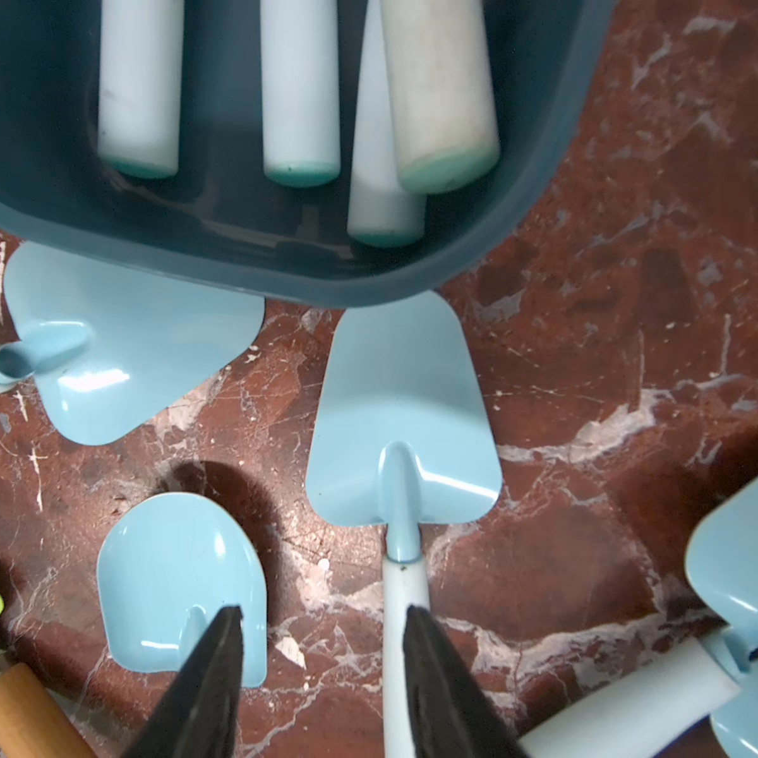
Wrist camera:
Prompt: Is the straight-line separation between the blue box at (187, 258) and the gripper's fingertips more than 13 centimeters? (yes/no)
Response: no

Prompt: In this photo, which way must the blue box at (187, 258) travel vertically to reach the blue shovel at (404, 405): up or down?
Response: down

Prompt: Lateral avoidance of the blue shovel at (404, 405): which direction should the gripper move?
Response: left

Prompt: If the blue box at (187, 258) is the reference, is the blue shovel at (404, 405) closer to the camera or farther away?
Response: farther

